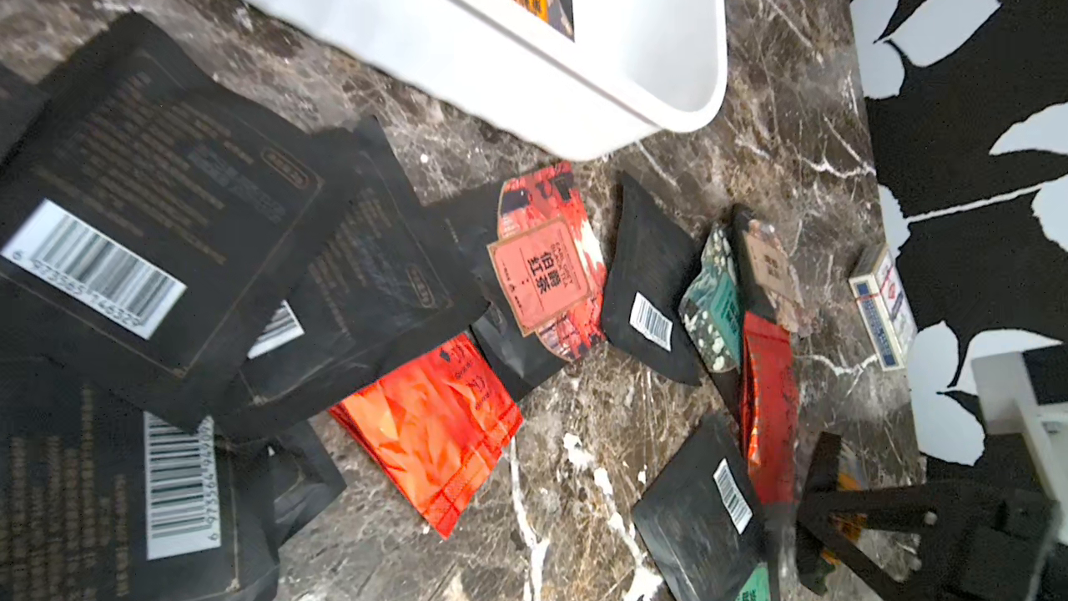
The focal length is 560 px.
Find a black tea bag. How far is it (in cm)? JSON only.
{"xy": [136, 242], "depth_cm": 14.3}
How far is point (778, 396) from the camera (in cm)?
33.9
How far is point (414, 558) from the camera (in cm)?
19.1
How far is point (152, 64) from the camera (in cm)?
15.7
